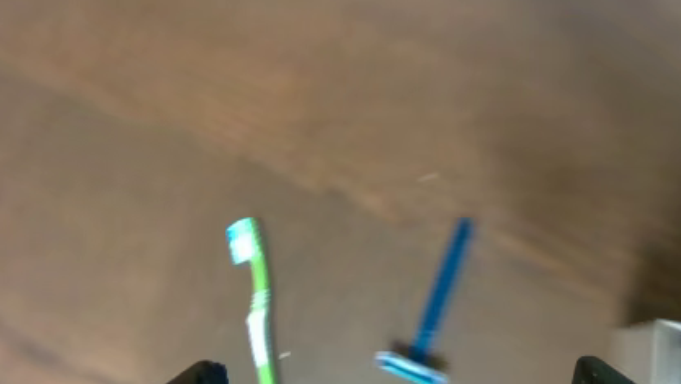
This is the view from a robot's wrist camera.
Point (0, 134) and the blue razor at pixel (435, 304) are 40.7 cm apart.
The distance from point (379, 38) to point (131, 234) is 25.6 cm.
Seen from the camera, the green toothbrush at pixel (260, 345) lies at a depth of 38.3 cm.
Measured from the camera, the blue razor at pixel (435, 304) is 36.8 cm away.
The depth of point (0, 134) exceeds that of point (131, 379) by 9.4 cm.
The camera's distance to point (151, 250) comes out to 42.7 cm.
distance from point (673, 26) to the green toothbrush at pixel (260, 345) is roughly 39.6 cm
